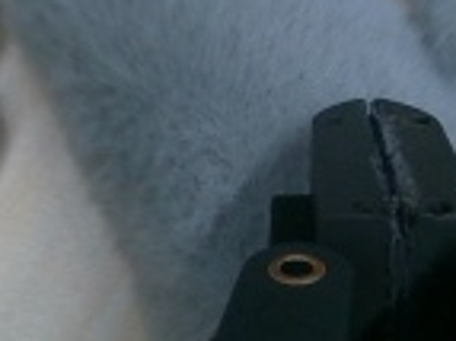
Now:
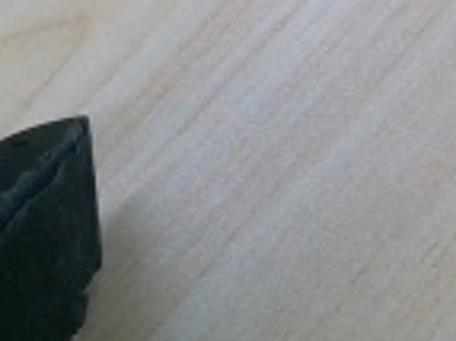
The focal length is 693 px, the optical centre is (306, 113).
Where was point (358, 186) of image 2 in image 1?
out of view
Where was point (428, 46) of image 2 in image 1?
out of view
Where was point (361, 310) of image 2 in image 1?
out of view
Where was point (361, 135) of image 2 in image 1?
out of view
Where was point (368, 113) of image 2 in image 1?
out of view
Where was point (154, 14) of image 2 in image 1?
out of view
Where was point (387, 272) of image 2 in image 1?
out of view
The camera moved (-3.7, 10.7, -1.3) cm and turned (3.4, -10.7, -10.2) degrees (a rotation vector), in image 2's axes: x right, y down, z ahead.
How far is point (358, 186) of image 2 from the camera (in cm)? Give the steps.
Same point in image 1: out of view, so can't triangulate
Depth ≈ 10.8 cm
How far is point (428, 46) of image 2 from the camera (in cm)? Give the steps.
Same point in image 1: out of view, so can't triangulate
Depth ≈ 12.0 cm
